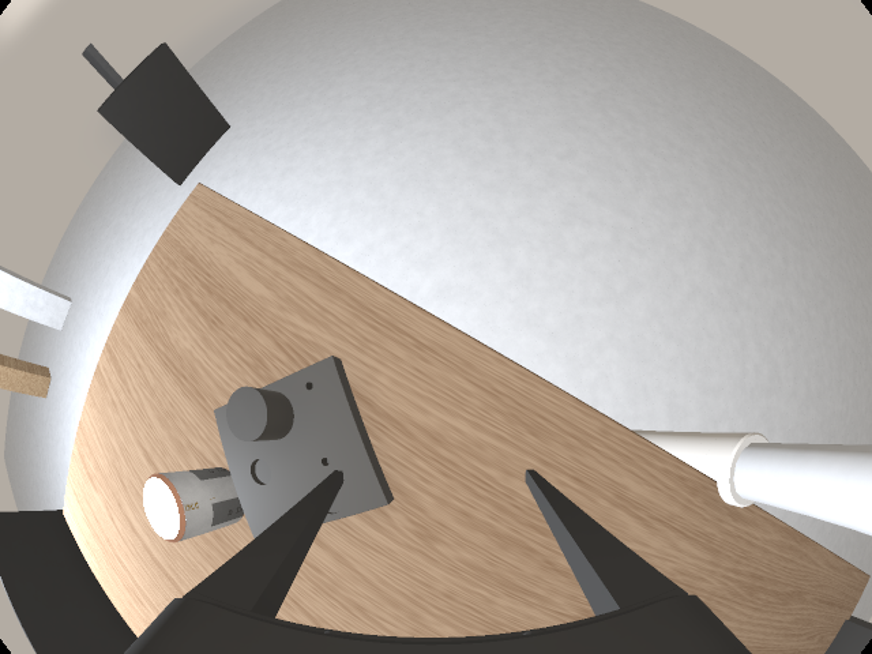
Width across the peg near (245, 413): 2.1 inches
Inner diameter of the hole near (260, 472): 1.2 inches
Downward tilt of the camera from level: 73°
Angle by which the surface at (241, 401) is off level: 0°
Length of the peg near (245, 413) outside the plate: 1.9 inches
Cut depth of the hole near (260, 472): 0.4 inches
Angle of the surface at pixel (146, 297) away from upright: 90°
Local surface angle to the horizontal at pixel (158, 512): 0°
